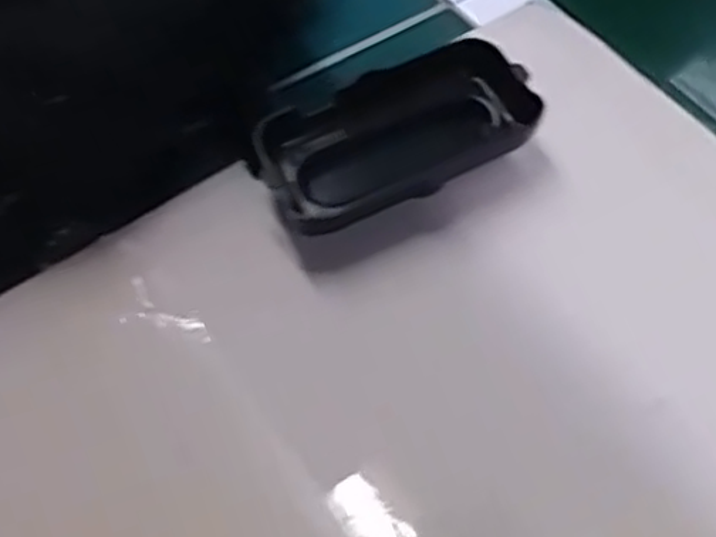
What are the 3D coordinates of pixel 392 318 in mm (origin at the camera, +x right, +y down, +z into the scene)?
(13, 19, 354)

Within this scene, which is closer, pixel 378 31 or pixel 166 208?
pixel 166 208

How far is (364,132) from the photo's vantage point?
0.38 metres

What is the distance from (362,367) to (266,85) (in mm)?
133

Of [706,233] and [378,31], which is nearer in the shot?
[706,233]

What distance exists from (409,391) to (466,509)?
0.05m

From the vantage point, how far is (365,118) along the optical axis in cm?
37.7

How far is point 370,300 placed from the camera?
14.10 inches

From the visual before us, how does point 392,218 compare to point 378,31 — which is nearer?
point 392,218

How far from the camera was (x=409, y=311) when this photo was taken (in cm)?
35.4

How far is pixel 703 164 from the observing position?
37.2 centimetres

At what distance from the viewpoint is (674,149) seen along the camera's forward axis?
1.228 feet

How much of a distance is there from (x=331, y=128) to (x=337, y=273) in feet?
0.20

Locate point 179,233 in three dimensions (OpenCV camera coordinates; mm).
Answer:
(-69, -14, 368)

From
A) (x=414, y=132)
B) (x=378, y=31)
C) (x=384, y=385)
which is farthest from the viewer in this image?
(x=378, y=31)

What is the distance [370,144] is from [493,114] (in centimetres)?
5.2

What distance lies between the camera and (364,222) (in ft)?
1.19

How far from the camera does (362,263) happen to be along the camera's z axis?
14.23 inches

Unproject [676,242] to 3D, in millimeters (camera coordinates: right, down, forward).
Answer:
(127, -10, 363)

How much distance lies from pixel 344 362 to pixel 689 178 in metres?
0.16

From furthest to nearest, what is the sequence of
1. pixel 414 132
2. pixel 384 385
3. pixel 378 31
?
pixel 378 31 > pixel 414 132 > pixel 384 385

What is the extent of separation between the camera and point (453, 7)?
437mm

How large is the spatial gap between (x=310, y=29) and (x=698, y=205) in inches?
7.43
